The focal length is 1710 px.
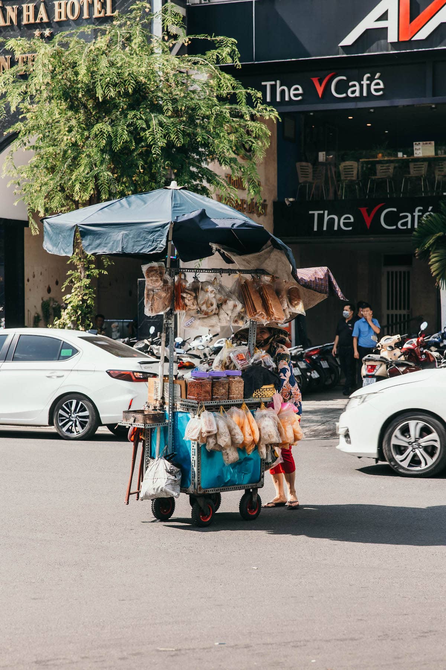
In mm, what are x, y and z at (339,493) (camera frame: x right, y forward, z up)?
(1163, 17061, -1575)

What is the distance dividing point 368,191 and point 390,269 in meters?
14.1

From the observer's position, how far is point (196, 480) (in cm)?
1378

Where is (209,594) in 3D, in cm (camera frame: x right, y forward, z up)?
(-8, 1041, -158)

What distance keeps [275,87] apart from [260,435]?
2354 centimetres

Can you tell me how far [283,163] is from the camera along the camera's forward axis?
45.4 m

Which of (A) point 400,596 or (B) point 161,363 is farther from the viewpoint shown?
(B) point 161,363

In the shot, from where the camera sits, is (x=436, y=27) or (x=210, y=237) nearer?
(x=210, y=237)

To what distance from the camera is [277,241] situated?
14346 millimetres

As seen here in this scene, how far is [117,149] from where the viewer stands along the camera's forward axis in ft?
85.8

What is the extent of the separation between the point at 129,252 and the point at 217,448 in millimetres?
1733

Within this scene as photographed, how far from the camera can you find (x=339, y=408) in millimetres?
31577

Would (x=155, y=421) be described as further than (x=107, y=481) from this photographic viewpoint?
No

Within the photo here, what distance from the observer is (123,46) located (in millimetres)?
29742

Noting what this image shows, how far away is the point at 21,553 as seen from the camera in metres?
12.3

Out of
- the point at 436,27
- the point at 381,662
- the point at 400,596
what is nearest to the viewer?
the point at 381,662

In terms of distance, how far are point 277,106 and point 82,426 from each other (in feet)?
49.6

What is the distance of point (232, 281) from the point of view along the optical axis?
3767 cm

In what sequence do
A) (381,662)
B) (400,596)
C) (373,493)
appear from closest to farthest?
(381,662) < (400,596) < (373,493)

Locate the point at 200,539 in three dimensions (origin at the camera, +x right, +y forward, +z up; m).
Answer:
(-0.17, 13.23, -1.58)

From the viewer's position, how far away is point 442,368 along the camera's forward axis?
62.7 feet

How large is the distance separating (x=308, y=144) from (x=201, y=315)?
3443cm

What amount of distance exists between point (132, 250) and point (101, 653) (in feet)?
17.7
